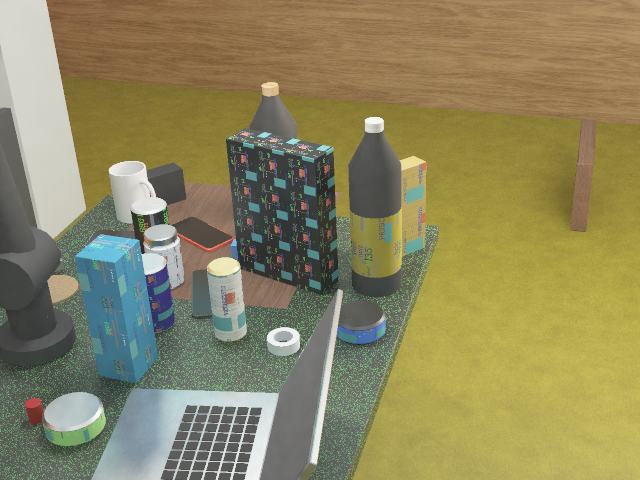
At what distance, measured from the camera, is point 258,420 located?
1265mm

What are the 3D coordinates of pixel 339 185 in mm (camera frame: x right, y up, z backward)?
(75, 209, -3422)

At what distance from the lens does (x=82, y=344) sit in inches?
57.84

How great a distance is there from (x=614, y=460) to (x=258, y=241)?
3.467 ft

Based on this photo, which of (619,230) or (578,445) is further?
(619,230)

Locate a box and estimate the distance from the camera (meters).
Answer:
(168,182), 1.883 meters

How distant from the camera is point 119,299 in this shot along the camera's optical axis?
1298mm

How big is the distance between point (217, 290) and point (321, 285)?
0.734 feet

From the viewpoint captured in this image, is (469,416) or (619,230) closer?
(469,416)

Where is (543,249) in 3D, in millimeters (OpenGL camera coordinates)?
(734, -31, -2931)

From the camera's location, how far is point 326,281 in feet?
5.148

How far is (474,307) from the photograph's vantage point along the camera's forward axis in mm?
2652

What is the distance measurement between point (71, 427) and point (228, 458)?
0.745ft

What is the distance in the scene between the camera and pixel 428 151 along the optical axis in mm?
3665

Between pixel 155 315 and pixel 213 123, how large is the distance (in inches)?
105.04

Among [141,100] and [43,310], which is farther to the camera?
[141,100]

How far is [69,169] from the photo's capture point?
319.2 centimetres

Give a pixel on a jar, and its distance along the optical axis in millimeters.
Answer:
[167,247], 1562 millimeters

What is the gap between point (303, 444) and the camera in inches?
39.13
